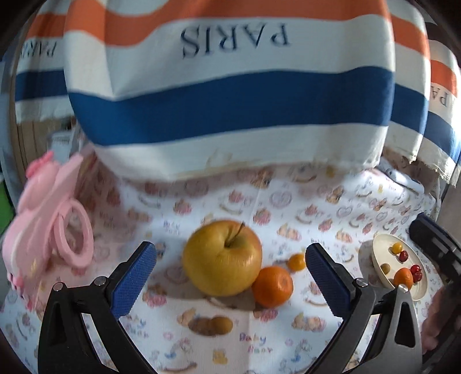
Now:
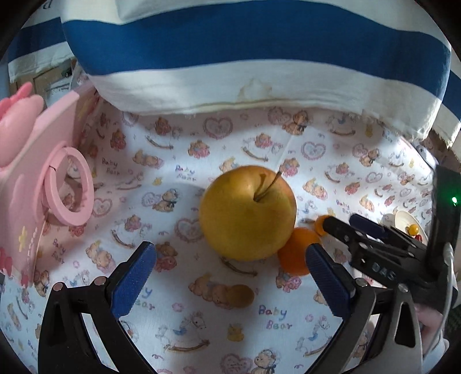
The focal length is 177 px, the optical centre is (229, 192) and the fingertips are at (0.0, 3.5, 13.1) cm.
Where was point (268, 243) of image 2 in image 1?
[240, 279]
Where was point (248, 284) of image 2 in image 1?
[228, 316]
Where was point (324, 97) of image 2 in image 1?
[278, 155]
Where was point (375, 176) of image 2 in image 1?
[345, 210]
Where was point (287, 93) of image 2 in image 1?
[245, 158]
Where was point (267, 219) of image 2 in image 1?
[237, 259]
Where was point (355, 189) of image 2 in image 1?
[328, 226]
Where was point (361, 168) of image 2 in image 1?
[329, 206]
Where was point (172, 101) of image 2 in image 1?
[156, 170]
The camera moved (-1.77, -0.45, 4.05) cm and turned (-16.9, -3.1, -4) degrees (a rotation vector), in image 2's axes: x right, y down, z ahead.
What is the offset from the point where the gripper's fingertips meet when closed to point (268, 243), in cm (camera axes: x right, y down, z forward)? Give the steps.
Same point in image 1: (240, 279)
Lens distortion: too large to triangulate
Depth by eye ≈ 13.0 cm
Right of the camera ≈ 2.9 cm
Down from the camera ≈ 4.0 cm
Offset = (right, down, depth) − fingertips = (2.9, 4.0, 13.0) − (0.0, 3.5, 13.1) = (2.9, 0.5, -0.1) cm
Between the fingers? maybe
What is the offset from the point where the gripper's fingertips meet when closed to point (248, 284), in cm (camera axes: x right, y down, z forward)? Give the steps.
Same point in image 1: (228, 316)
Lens distortion: too large to triangulate
Depth by eye ≈ 15.7 cm
Right of the camera ≈ 1.9 cm
Down from the camera ≈ 9.1 cm
Offset = (right, down, depth) − fingertips = (1.9, 9.1, 15.7) − (0.0, 3.5, 13.1) = (1.9, 5.6, 2.6) cm
Between the fingers? no
